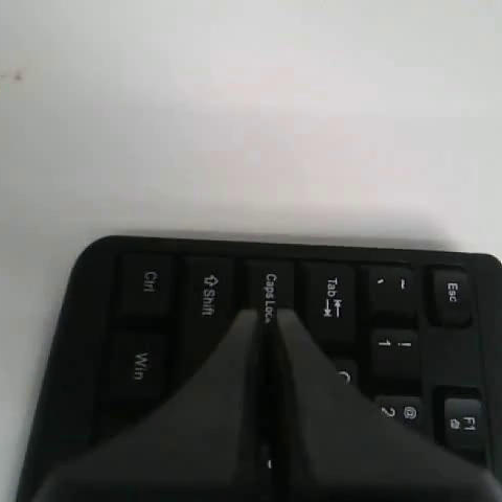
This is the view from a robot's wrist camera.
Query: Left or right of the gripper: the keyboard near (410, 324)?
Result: right
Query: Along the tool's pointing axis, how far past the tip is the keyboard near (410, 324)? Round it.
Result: 4 cm
